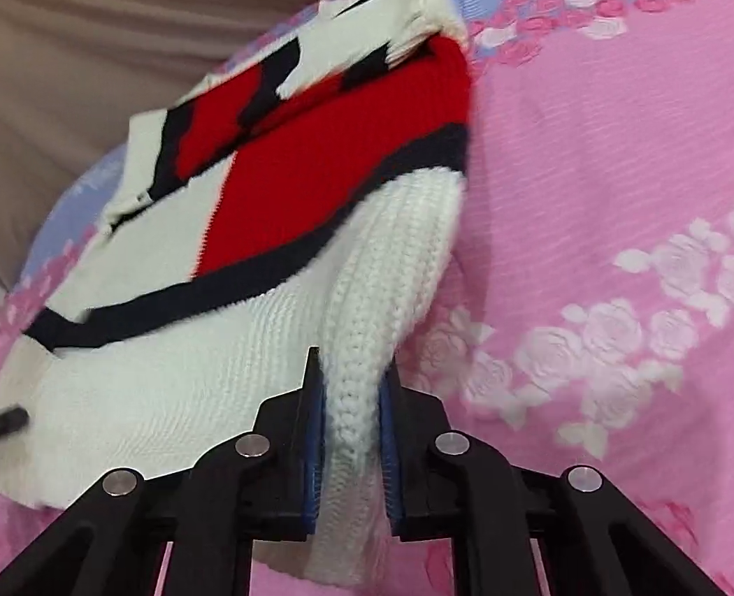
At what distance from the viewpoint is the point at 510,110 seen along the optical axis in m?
0.225

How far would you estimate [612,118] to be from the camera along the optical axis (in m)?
0.184

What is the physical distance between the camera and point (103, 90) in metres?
0.574

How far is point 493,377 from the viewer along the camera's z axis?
0.158 m

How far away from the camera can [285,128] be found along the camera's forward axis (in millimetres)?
331

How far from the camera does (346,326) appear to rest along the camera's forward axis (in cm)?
13.0

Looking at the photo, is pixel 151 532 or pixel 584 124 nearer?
pixel 151 532

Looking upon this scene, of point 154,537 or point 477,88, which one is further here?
point 477,88

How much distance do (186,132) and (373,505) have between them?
1.460 ft

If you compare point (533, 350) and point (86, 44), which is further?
point (86, 44)

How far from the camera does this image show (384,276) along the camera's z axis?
0.450 ft

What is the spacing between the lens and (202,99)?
44.1 centimetres

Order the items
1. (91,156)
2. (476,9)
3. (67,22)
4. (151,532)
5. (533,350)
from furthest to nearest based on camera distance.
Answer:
(91,156) → (67,22) → (476,9) → (533,350) → (151,532)

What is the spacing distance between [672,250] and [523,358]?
0.249ft

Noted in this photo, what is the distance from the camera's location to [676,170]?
152 mm

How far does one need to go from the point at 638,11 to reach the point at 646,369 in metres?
0.261

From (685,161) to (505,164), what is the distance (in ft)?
0.315

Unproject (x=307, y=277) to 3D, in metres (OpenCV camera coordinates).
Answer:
(-0.029, -0.010, 0.205)

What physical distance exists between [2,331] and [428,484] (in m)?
0.854

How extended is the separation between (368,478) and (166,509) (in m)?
0.054

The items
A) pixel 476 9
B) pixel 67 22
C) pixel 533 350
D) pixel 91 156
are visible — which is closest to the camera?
pixel 533 350

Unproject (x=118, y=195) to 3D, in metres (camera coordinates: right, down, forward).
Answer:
(-0.304, -0.118, 0.448)

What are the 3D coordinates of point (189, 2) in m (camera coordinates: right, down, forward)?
(-0.260, -0.424, 0.473)
